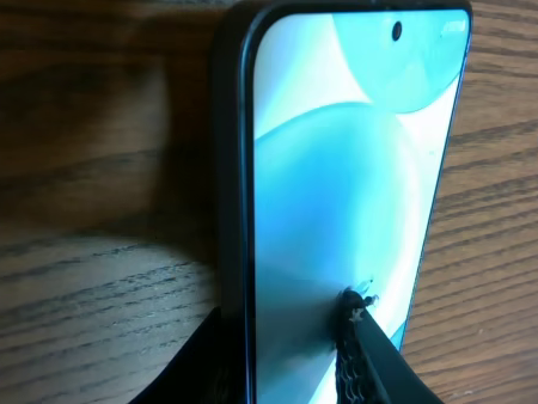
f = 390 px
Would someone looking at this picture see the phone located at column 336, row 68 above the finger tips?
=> Yes
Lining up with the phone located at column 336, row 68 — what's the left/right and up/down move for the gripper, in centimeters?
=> Right by 1.3 cm, then up by 6.1 cm
